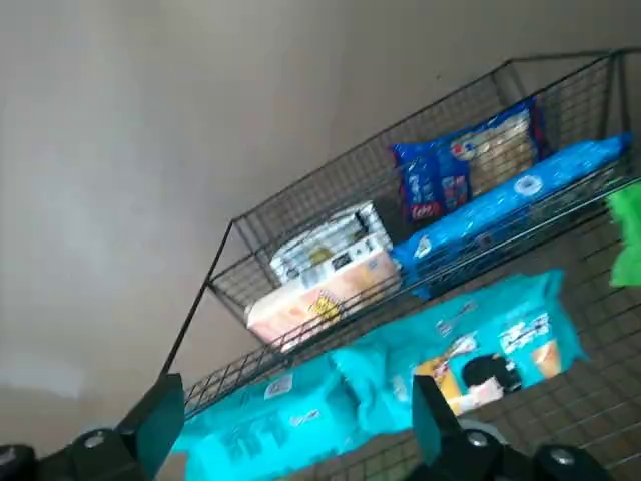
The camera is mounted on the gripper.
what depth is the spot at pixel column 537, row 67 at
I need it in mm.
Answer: About 512 millimeters.
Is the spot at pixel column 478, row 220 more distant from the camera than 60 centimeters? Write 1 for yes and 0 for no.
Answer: 0
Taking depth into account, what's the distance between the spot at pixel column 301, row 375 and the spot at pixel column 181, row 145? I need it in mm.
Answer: About 455 millimeters.
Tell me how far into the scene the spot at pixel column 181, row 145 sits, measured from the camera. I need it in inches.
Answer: About 22.3 inches.
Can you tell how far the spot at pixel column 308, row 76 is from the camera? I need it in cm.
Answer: About 53.6 centimeters.
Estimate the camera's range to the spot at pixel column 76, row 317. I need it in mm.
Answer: About 629 millimeters.
